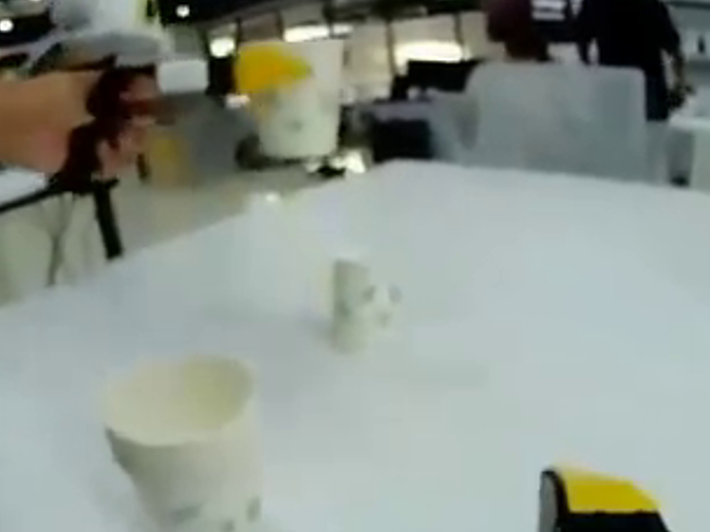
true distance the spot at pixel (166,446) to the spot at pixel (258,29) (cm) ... 577
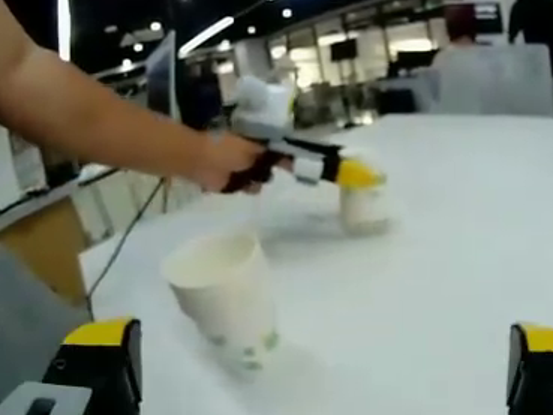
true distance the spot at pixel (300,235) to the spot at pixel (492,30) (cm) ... 303
